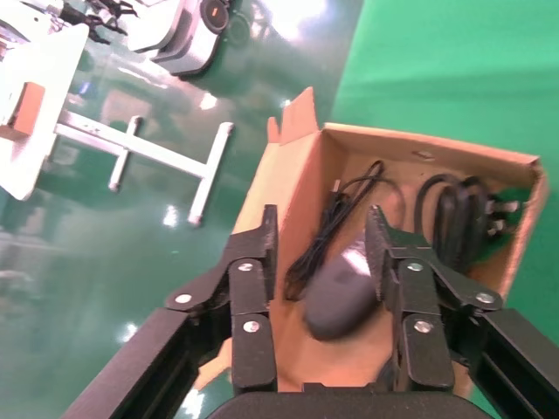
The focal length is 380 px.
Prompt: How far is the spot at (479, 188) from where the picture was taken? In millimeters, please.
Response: 258 millimeters

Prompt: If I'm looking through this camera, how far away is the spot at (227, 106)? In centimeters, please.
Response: 181.2 centimeters

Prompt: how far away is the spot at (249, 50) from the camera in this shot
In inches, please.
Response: 71.3 inches

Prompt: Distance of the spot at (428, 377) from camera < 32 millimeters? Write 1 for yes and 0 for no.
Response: 0

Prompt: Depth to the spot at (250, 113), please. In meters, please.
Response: 1.691 meters

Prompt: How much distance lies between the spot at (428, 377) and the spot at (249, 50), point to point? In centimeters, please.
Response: 191.1 centimeters

